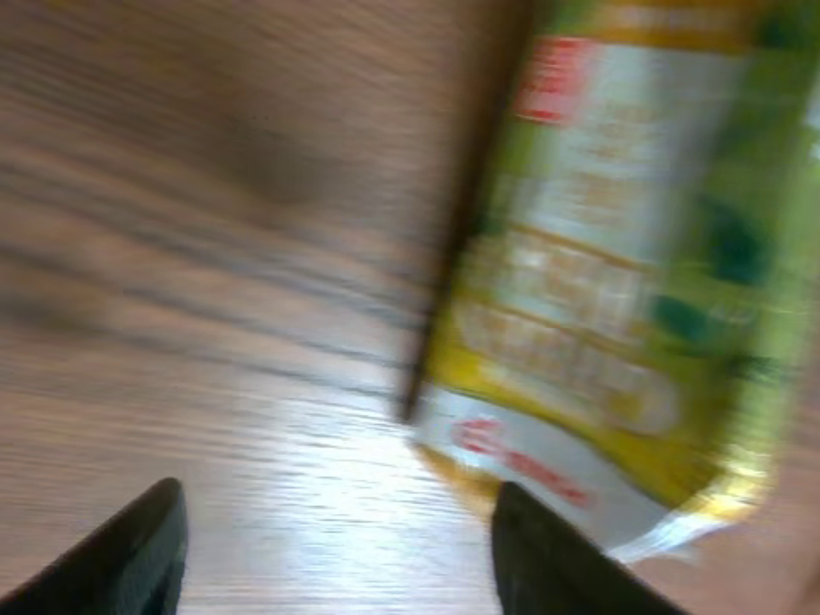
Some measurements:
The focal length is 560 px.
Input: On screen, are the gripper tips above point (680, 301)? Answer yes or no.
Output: No.
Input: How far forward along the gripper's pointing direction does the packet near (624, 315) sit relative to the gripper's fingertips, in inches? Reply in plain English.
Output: To be level with the packet near (624, 315), the gripper must still advance 0.8 inches.
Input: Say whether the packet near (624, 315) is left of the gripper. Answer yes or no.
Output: no
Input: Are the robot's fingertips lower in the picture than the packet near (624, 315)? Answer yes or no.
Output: Yes.
